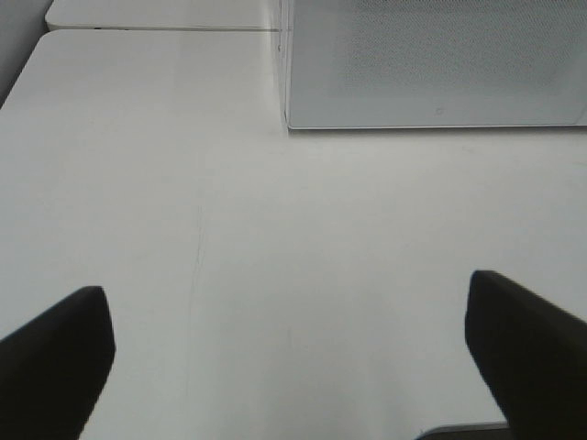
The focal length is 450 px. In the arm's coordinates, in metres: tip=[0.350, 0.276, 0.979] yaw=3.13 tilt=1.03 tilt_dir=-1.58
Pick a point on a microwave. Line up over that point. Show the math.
Microwave: pixel (368, 63)
Going straight down, the gripper lands: below the picture
Gap right in the picture ≈ 0.084 m
Gap up in the picture ≈ 0.361 m
Picture right, in the arm's axes = (cos(yaw), sin(yaw)) = (cos(3.13), sin(3.13)) = (-1.000, 0.012)
Picture up, in the arm's axes = (-sin(yaw), cos(yaw)) = (-0.012, -1.000)
Move = gap right · picture right + gap up · picture up = 0.084 · (-1.000, 0.012) + 0.361 · (-0.012, -1.000) = (-0.088, -0.360) m
New position = tip + move = (0.350, 0.276) + (-0.088, -0.360) = (0.262, -0.084) m
Distance to move = √((-0.088)² + (-0.360)²) = 0.371 m
Lined up to begin with (within 0.02 m)? 0.371 ≥ 0.02, so no
